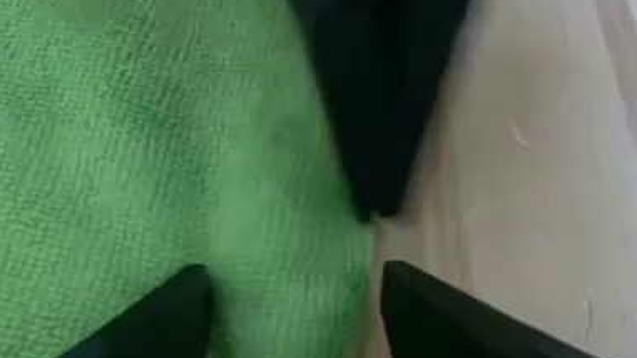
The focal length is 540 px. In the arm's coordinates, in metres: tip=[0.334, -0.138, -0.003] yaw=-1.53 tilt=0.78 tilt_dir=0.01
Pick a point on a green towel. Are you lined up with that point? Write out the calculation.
Green towel: at (14, 127)
Spot straight below the gripper: (290, 287)
Gap right in the picture ≈ -0.063 m
Gap up in the picture ≈ 0.038 m
Picture right, in the arm's axes = (cos(yaw), sin(yaw)) = (cos(-1.53), sin(-1.53)) = (0.041, -0.999)
Picture up, in the arm's axes = (-sin(yaw), cos(yaw)) = (0.999, 0.041)
Move = gap right * picture right + gap up * picture up = -0.063 * (0.041, -0.999) + 0.038 * (0.999, 0.041) = (0.035, 0.064) m
New position = tip + move = (0.334, -0.138) + (0.035, 0.064) = (0.369, -0.074) m
Length of the move = sqrt(0.035^2 + 0.064^2) = 0.073 m
Lined up (within 0.02 m)? 0.073 >= 0.02, so no
